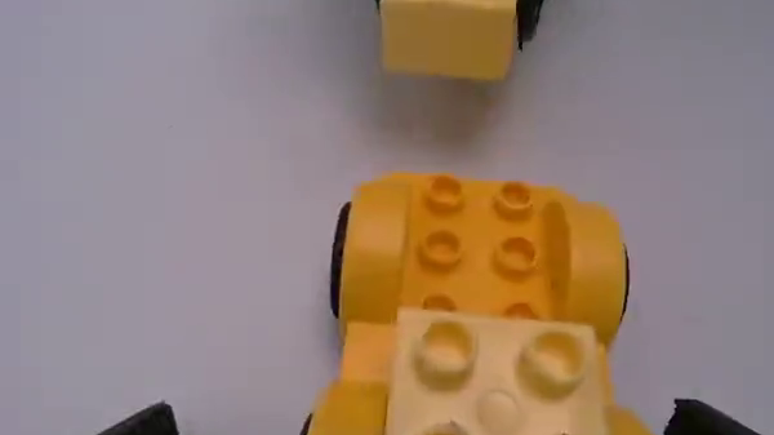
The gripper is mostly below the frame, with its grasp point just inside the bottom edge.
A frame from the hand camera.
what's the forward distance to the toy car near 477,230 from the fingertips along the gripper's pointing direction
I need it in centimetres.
It's 3.6 cm.
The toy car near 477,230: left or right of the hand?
I'd say right.
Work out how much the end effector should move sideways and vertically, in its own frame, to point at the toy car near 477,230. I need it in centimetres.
The gripper should go 1.2 cm to the right and 2.5 cm up.
